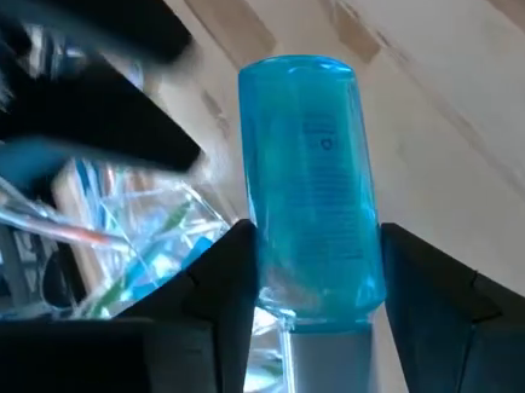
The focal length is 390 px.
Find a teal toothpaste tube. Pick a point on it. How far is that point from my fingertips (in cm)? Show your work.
Where the fingertips would meet: at (317, 246), depth ≈ 11.0 cm
Teal toothpaste tube: at (310, 188), depth ≈ 10.1 cm
Ahead = object depth − fingertip depth = 10.1 − 11.0 = -0.9 cm
Right of the fingertips ≈ -0.3 cm
Down from the fingertips ≈ -1.7 cm
Distance = √(ahead² + right² + down²) = √((-0.9)² + (-0.3)² + (-1.7)²) = 1.9 cm
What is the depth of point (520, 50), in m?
0.157
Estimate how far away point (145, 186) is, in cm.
41.1
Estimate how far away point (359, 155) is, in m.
0.108
